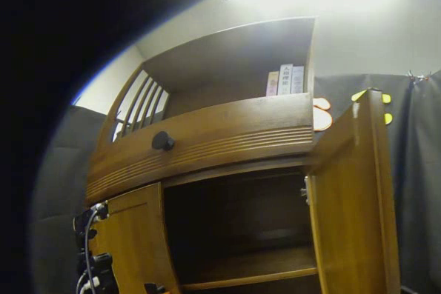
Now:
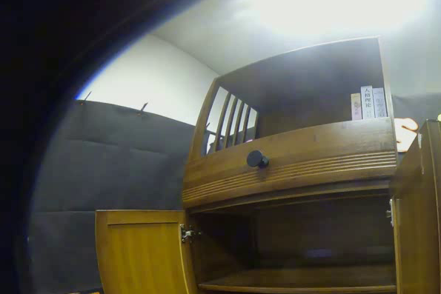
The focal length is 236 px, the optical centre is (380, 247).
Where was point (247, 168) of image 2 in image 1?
[151, 152]
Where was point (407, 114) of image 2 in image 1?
[321, 94]
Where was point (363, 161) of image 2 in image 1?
[277, 138]
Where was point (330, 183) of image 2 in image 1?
[240, 162]
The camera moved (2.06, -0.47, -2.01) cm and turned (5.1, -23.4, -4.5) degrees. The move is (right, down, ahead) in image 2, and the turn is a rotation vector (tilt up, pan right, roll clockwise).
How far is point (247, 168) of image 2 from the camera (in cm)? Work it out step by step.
Match in image 1: (151, 152)
Lens distortion: too large to triangulate
Depth ≈ 44.5 cm
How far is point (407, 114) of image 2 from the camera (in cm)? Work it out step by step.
Match in image 1: (321, 94)
Lens distortion: too large to triangulate
Depth ≈ 103.5 cm
